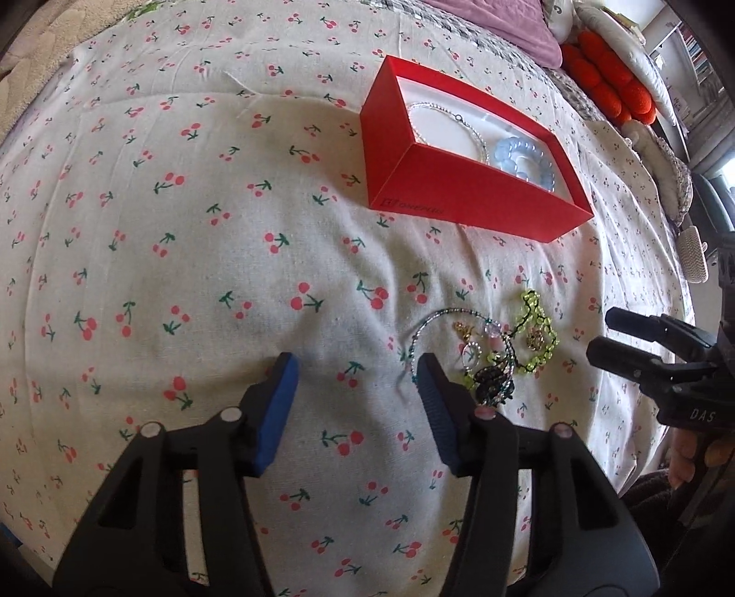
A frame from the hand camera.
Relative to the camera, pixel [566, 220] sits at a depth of 7 inches.
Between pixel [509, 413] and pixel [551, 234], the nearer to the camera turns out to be pixel [509, 413].
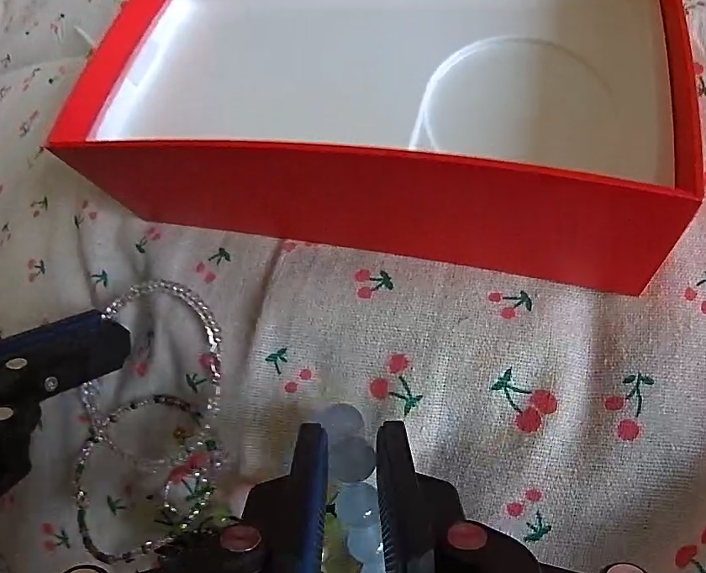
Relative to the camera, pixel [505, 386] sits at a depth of 5 inches.
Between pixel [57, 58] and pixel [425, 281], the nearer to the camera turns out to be pixel [425, 281].
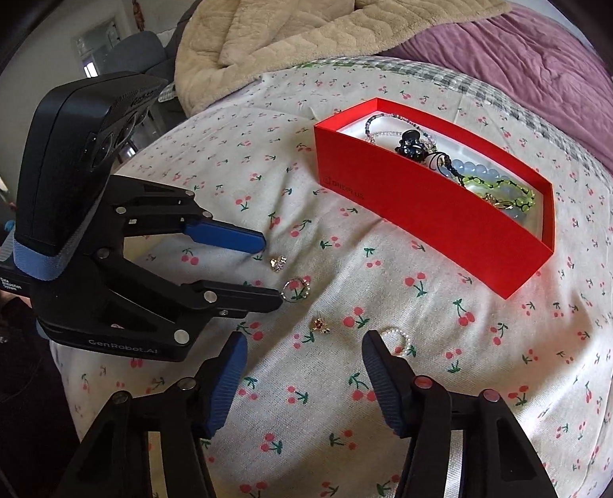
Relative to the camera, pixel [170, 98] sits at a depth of 31 inches.
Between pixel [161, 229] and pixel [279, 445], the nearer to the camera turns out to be pixel [279, 445].
